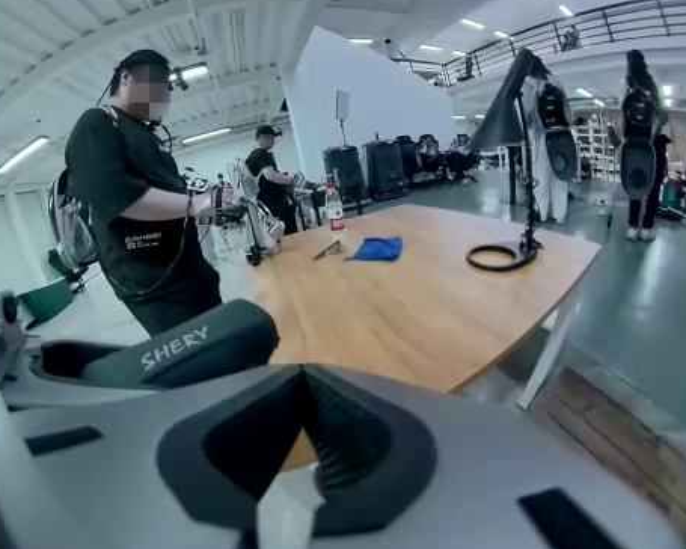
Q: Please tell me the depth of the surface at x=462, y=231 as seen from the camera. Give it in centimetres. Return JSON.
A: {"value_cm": 80.5}
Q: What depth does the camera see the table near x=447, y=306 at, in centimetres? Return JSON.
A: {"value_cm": 45.2}
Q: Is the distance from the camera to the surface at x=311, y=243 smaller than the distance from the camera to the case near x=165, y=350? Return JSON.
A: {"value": false}
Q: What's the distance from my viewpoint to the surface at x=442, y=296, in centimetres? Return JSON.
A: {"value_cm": 48.6}
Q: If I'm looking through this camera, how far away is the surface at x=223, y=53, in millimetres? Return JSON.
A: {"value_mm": 1922}
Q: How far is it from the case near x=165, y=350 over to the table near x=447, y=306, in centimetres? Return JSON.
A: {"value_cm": 46.5}
